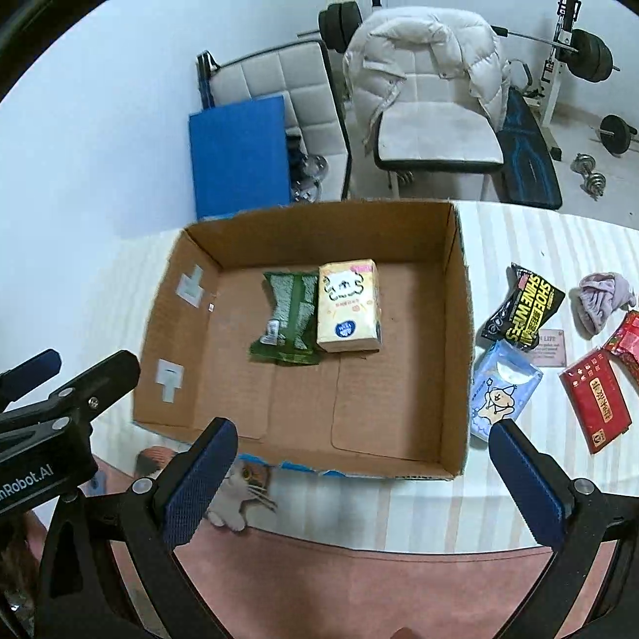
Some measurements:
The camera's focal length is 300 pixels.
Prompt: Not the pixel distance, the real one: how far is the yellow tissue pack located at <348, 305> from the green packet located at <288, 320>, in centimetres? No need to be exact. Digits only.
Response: 7

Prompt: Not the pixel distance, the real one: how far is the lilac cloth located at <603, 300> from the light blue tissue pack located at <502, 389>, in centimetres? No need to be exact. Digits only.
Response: 18

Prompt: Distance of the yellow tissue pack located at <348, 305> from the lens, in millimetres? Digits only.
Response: 307

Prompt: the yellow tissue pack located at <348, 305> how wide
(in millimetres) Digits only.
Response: 64

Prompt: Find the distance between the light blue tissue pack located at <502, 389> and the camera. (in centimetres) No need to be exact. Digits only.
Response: 29

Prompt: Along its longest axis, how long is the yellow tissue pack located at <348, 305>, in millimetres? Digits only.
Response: 97

